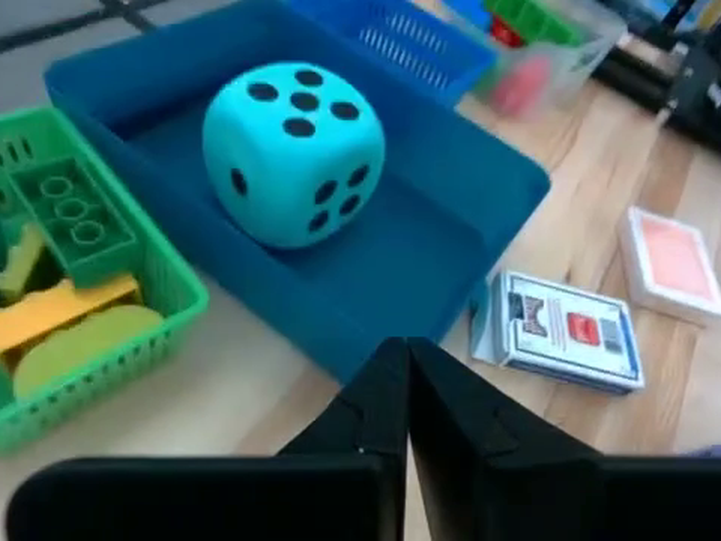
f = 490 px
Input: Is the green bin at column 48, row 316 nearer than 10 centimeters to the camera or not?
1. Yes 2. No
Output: 2
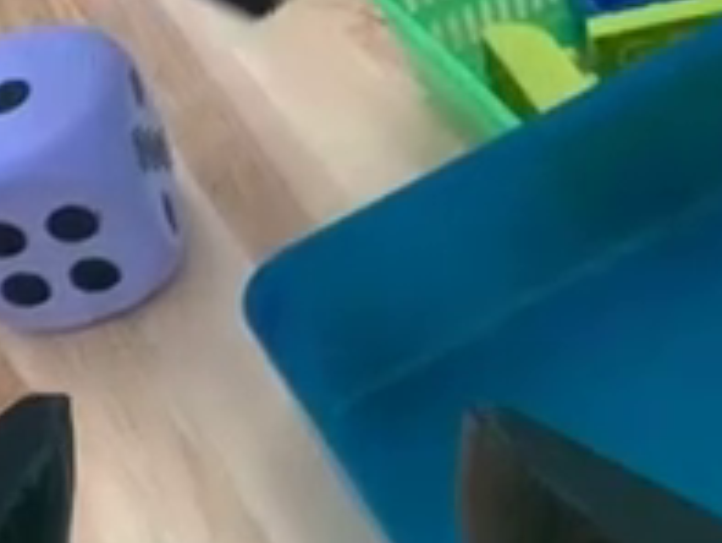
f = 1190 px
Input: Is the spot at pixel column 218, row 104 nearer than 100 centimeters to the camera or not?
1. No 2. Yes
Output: 2
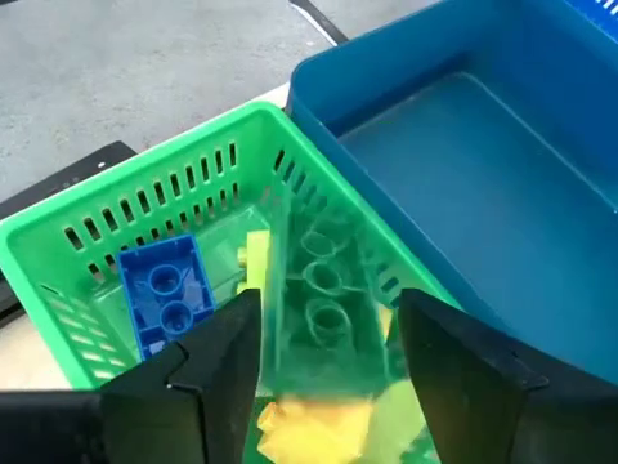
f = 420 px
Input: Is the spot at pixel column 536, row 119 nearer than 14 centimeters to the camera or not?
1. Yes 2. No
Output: 2
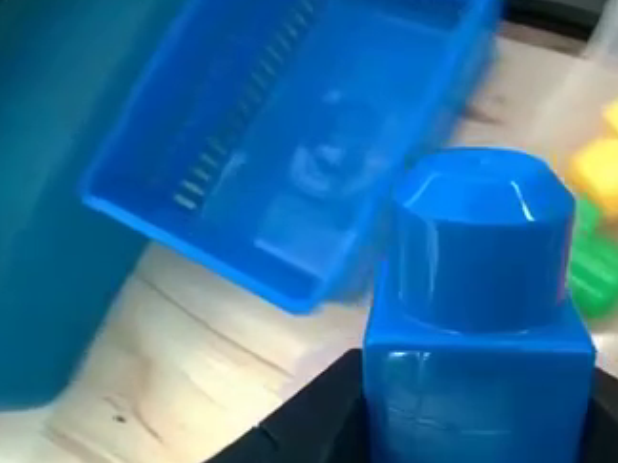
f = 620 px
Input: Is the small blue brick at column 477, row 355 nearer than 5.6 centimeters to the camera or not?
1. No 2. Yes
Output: 1
